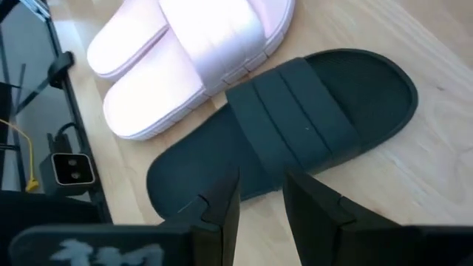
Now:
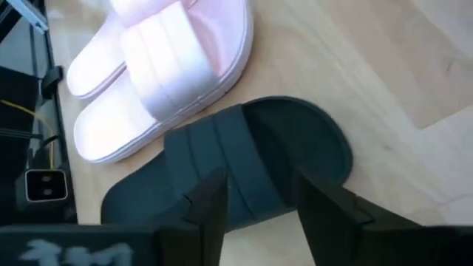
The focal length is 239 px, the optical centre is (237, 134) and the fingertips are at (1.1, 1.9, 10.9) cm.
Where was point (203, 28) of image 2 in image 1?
out of view
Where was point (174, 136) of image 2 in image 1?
[238, 89]
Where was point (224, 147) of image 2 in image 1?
[296, 95]
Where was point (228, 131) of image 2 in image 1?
[297, 79]
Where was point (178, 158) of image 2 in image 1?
[249, 109]
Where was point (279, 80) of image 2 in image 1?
[323, 39]
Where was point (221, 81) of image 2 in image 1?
[268, 43]
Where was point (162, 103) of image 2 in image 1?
[212, 65]
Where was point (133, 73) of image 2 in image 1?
[180, 35]
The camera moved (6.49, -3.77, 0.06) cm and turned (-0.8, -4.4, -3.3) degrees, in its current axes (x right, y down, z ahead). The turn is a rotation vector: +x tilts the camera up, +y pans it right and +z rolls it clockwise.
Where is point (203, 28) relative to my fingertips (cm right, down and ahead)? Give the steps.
Same point in image 1: out of view, so can't triangulate
Depth by eye: about 22.7 cm
Right of the camera = (x - centre x) * depth / focal length = (203 - 237) * 22.7 / 239 = -3.2 cm
Down from the camera = (y - centre y) * depth / focal length = (28 - 134) * 22.7 / 239 = -10.1 cm
From the fingertips = (right, down, depth) - fingertips = (-3.2, -10.1, 22.7) - (1.1, 1.9, 10.9) = (-4.3, -12.0, 11.8) cm
Is that point where the fingertips would close? no
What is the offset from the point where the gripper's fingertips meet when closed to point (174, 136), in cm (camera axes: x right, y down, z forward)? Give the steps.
Same point in image 1: (238, 89)
Lens distortion: small
Corrected for the turn = (238, 89) rotated by (0.8, 4.4, 3.3) degrees = (259, 86)
Shift in x = 259 - 174 = 85 px
Pixels from centre = 259 - 237 = 22 px
Depth = (focal length * move right - pixels from centre * move ahead) / shift = (239 * 6.49 - 22 * 0.06) / 85 = (1551.11 - 1.32) / 85 = 1549.79 / 85 = 18.2 cm
Right of the camera = (x - centre x) * depth / focal length = (174 - 237) * 18.2 / 239 = -4.8 cm
Down from the camera = (y - centre y) * depth / focal length = (136 - 134) * 18.2 / 239 = 0.2 cm
From the fingertips = (right, down, depth) - fingertips = (-4.8, 0.2, 18.2) - (1.1, 1.9, 10.9) = (-5.9, -1.7, 7.3) cm
Is that point where the fingertips would close? no
